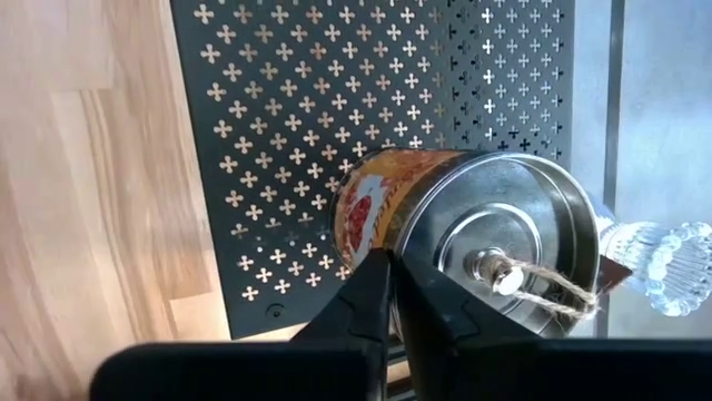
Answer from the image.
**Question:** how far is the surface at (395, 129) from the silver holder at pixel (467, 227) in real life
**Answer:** Roughly 2.9 inches.

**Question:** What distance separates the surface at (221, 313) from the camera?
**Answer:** Roughly 11.9 inches.

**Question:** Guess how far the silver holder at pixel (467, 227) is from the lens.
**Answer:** Roughly 4.6 inches.

